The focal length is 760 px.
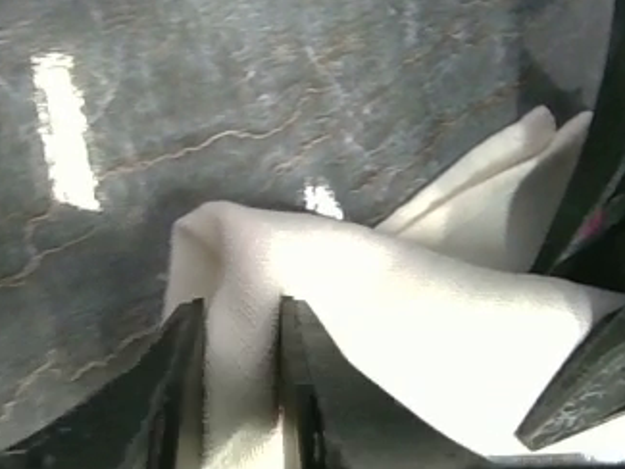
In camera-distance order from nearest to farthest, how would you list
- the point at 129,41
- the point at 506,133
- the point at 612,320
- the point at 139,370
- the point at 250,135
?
1. the point at 139,370
2. the point at 129,41
3. the point at 250,135
4. the point at 612,320
5. the point at 506,133

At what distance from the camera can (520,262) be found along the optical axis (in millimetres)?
213

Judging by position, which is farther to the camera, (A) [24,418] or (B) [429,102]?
(B) [429,102]

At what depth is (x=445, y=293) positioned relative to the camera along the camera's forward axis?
0.179 m

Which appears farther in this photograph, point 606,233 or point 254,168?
point 606,233

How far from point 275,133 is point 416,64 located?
0.145ft

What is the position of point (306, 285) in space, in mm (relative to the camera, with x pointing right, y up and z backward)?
(-1, -11, -159)

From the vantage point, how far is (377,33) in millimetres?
180

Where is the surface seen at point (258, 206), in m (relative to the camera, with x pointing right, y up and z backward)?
(-0.012, 0.006, -0.170)

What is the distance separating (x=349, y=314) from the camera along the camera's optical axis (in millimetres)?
167

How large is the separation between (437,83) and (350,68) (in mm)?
29

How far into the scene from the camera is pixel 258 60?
0.162 m

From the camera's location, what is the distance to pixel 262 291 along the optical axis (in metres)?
0.151

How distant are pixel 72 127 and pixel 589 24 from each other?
0.158 meters

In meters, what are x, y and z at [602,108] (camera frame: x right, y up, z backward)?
(0.069, 0.030, -0.186)

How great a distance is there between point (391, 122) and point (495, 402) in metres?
0.076

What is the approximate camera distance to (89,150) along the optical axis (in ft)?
0.472

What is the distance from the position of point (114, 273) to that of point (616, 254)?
132mm

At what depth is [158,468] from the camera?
7.0 cm

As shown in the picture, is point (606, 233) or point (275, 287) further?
point (606, 233)

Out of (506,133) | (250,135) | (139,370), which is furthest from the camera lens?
(506,133)

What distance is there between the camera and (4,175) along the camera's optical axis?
0.443ft

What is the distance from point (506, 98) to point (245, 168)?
8.5 cm
